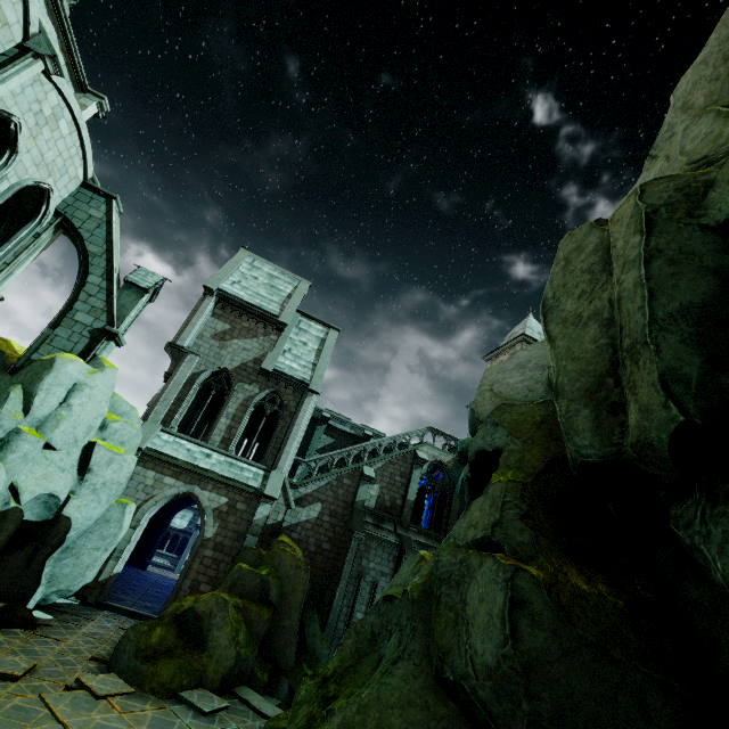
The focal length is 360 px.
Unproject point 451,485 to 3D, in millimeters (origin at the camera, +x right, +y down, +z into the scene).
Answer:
(5797, 8071, 24250)

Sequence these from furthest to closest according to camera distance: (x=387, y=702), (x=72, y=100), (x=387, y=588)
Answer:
(x=72, y=100)
(x=387, y=588)
(x=387, y=702)

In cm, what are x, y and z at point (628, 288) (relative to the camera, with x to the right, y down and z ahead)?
(404, -116, 558)

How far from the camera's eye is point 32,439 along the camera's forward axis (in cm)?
1130

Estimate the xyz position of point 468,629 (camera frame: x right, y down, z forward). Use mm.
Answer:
(1649, 4189, 5766)

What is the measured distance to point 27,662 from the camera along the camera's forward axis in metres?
9.02

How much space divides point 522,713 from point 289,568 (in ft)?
42.7

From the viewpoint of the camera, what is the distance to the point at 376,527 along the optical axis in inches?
811

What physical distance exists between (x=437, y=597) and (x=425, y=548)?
51.8 ft

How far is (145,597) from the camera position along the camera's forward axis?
59.6ft

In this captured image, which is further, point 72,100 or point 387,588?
point 72,100

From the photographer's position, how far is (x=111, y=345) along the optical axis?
14.8 m

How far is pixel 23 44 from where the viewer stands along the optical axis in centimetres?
1138

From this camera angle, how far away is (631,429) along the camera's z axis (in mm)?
5090

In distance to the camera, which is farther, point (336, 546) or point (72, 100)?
point (336, 546)

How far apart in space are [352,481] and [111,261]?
16.6m

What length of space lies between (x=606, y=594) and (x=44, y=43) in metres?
20.5

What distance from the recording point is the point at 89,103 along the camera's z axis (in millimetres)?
18250

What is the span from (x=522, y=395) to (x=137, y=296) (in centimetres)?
1629

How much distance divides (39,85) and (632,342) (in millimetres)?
19243

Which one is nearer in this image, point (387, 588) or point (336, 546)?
point (387, 588)

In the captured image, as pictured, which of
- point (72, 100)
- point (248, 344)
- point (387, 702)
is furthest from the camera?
point (248, 344)

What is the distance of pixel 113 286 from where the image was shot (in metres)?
15.3
